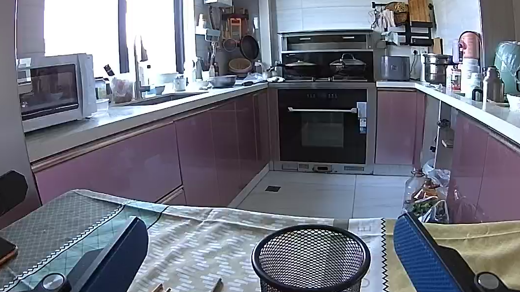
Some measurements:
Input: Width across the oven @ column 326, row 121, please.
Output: about 81.8cm
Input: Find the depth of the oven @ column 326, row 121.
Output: about 251.1cm
